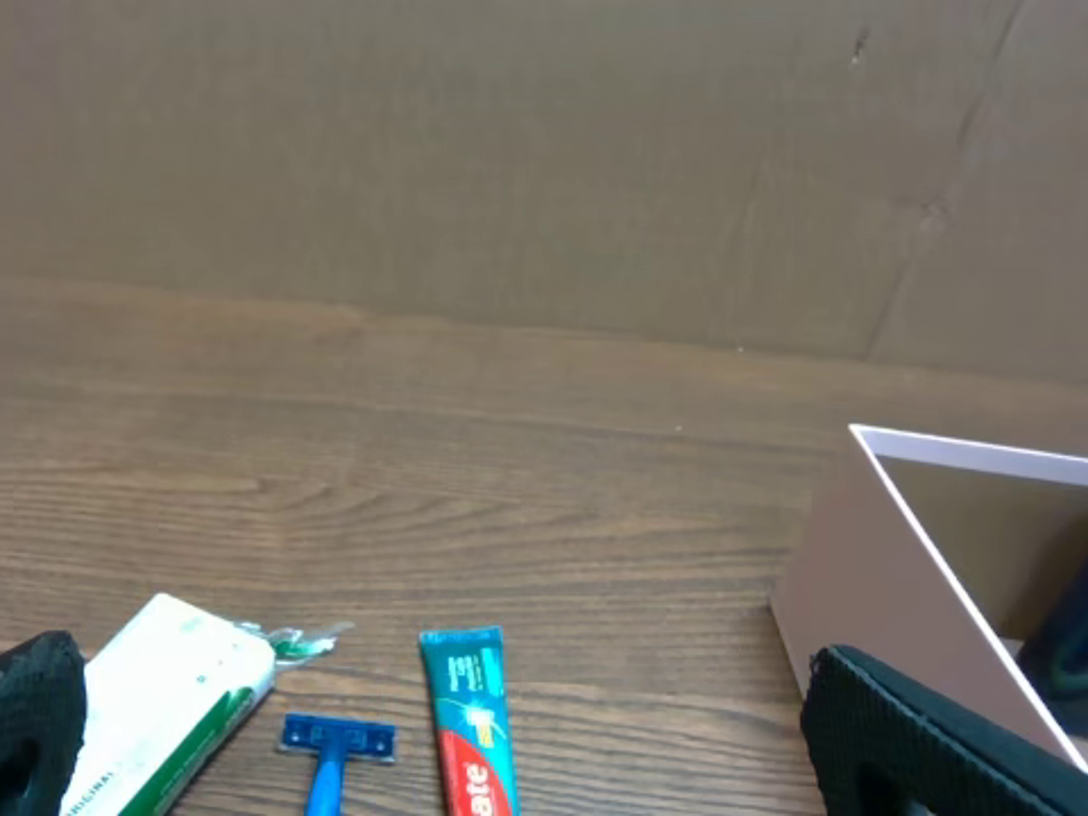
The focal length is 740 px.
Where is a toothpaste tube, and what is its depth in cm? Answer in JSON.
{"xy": [461, 653], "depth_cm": 30.0}
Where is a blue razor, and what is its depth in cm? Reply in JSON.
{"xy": [345, 740], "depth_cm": 26.0}
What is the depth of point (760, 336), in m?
0.62
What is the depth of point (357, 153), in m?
0.55
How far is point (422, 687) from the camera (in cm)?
29.5
